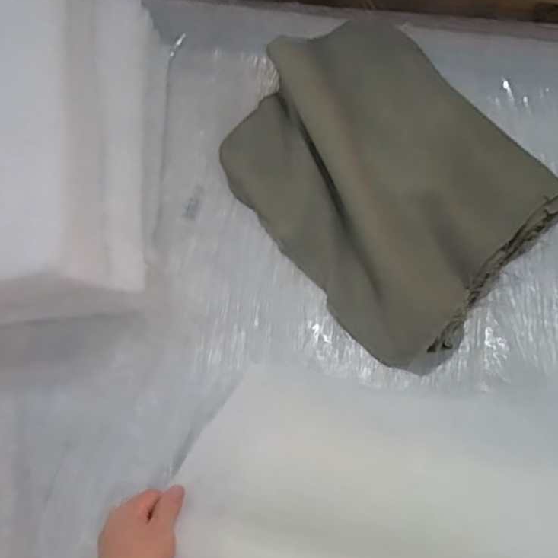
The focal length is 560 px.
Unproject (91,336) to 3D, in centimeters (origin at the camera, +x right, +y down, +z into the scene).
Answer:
(-25.3, 8.1, 78.6)

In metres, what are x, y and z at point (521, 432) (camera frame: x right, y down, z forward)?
(0.294, 0.186, 0.640)

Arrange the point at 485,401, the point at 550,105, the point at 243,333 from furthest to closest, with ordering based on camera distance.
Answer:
the point at 550,105 → the point at 243,333 → the point at 485,401

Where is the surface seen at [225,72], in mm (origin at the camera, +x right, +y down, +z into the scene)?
(-85, -341, 983)

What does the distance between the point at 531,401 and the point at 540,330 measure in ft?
0.328

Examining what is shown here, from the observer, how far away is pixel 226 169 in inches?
34.66

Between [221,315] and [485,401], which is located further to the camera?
[221,315]

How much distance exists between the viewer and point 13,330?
2.645ft

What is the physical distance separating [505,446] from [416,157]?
413 millimetres

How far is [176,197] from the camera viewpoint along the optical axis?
2.833ft

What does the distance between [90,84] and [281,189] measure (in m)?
0.301

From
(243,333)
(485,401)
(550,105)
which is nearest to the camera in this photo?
(485,401)

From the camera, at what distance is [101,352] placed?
0.773 m

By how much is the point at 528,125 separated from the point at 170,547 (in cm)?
76.8

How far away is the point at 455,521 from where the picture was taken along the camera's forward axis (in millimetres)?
589

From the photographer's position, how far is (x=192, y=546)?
23.07 inches

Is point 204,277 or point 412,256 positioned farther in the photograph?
point 204,277

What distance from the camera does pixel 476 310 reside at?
0.728 metres

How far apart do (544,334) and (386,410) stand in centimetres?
23.2

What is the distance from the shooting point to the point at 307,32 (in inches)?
39.27

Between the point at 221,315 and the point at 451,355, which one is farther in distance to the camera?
the point at 221,315

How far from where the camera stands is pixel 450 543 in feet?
1.893

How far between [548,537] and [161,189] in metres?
0.692
